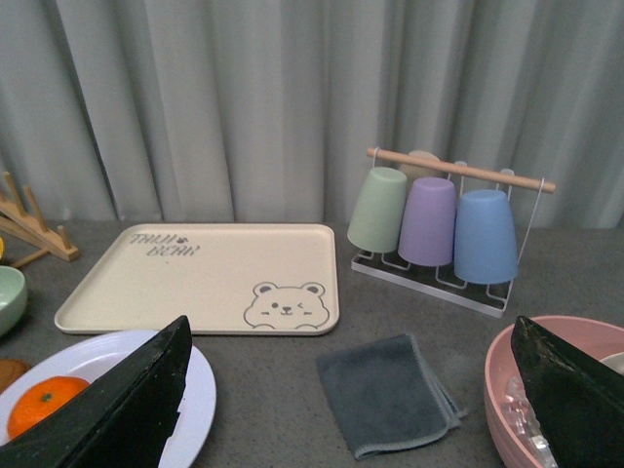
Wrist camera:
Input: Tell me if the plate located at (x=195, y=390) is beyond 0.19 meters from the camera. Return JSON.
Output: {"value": true}
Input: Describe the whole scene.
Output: A dark grey table in front of a grey curtain holds a cream tray with a bear face on it, a rack with green, purple and blue cups, and a folded dark cloth. On the left are a white plate with an orange round item, part of a green bowl and a wooden rack with pegs, and on the right is a pink bowl with things inside. Two black gripper fingers reach in from the lower left and lower right.
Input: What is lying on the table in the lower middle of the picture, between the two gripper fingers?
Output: A dark grey folded cloth.
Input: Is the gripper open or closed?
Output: It is open.
